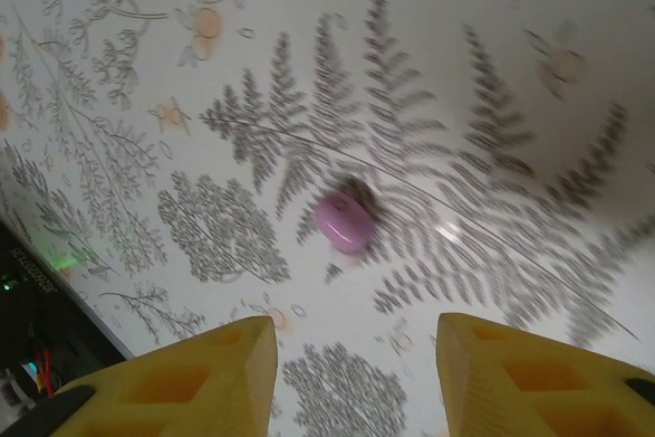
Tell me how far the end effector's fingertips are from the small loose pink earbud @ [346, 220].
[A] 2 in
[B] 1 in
A
